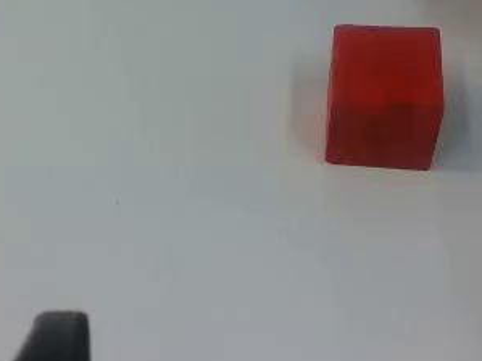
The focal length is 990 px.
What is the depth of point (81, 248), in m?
0.46
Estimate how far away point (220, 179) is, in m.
0.48
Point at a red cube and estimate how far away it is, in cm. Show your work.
Pixel: (386, 100)
Opposite edges: (382, 166), (388, 27)
Size in the image = √((388 − 382)² + (166 − 27)²) = 139 px
True size ≈ 6.6 cm
Distance from the camera = focal length × true size ÷ size in the image = 990 × 6.6 ÷ 139 = 47.0 cm
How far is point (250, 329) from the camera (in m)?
0.43
